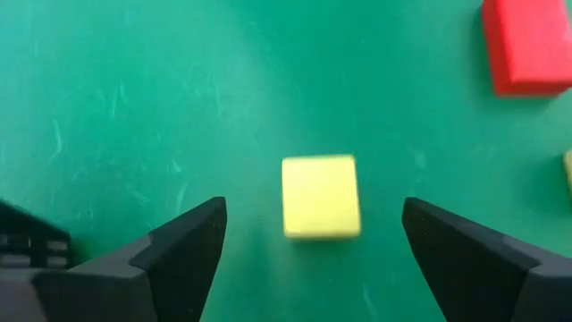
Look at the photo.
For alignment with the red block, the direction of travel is right.
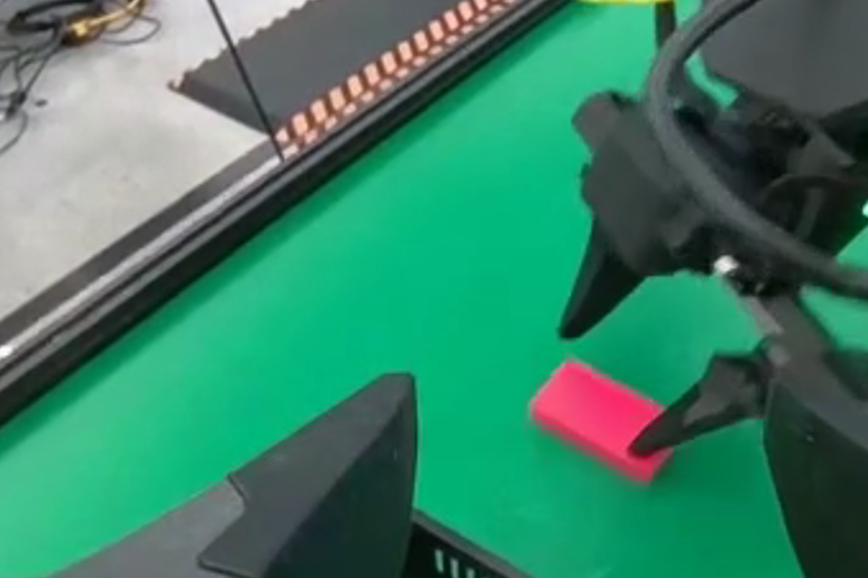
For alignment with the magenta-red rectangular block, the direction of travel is right.
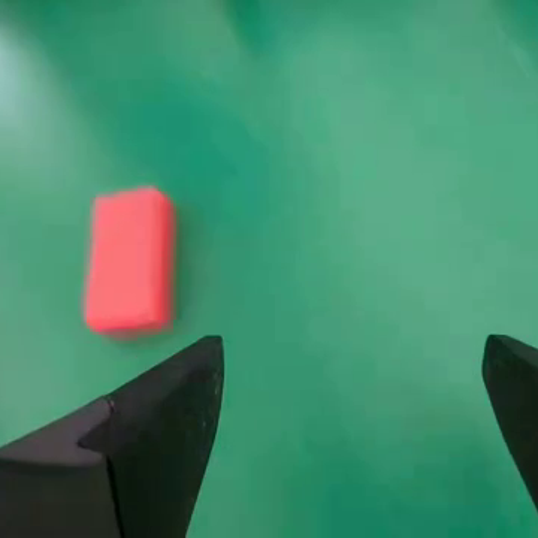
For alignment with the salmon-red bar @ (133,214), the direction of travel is left.
